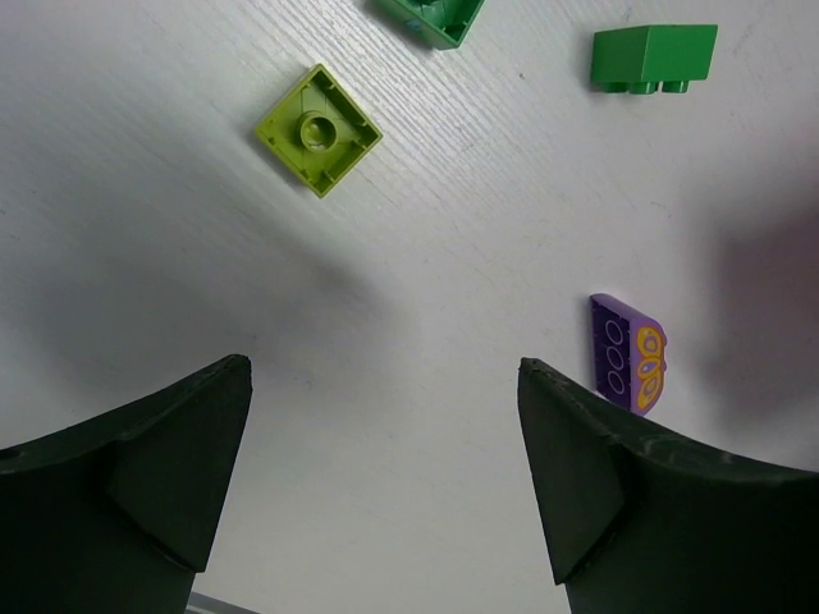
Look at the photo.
<question>Sorting by position in the frame with the lowest in the image listed first, which of the green brick at (x=641, y=58) or the purple brick at (x=630, y=339) comes first?</question>
<answer>The purple brick.</answer>
<question>Drag the green brick at (x=641, y=58) horizontally toward the nearest side edge of the frame. Which of its sides is at the front, left or right?</question>
<answer>Right.</answer>
<question>Which side of the photo is the green brick at (x=641, y=58) not on, right or left?</question>
<answer>Left.</answer>
